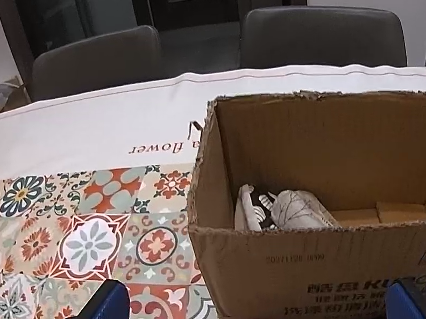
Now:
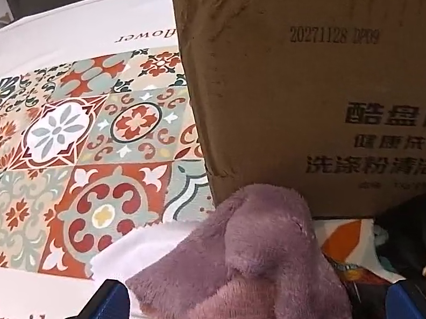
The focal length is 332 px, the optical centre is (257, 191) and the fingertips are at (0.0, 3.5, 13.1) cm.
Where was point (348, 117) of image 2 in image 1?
[309, 291]
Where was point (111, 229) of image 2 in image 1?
out of view
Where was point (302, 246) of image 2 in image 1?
out of view
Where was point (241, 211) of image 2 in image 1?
out of view
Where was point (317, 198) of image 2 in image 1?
out of view
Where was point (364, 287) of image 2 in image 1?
out of view
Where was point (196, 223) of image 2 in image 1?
out of view
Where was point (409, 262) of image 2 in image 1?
out of view
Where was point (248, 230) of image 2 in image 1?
out of view
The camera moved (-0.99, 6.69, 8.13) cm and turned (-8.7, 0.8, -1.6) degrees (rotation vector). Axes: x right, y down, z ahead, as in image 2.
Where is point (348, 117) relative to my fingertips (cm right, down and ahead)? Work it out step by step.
In image 1: (309, 291)
Lens distortion: too large to triangulate
Depth ~ 14.0 cm
Right of the camera ~ 4.0 cm
Down from the camera ~ -3.3 cm
Offset = (right, down, depth) - fingertips = (4.0, -3.3, 14.0) - (0.0, 3.5, 13.1) = (4.0, -6.8, 0.9) cm
Between the fingers? no
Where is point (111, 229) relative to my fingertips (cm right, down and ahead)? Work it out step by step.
In image 1: out of view, so can't triangulate
Depth ~ 21.9 cm
Right of the camera ~ -10.4 cm
Down from the camera ~ 2.7 cm
Offset = (right, down, depth) - fingertips = (-10.4, 2.7, 21.9) - (0.0, 3.5, 13.1) = (-10.4, -0.8, 8.8) cm
Between the fingers? no
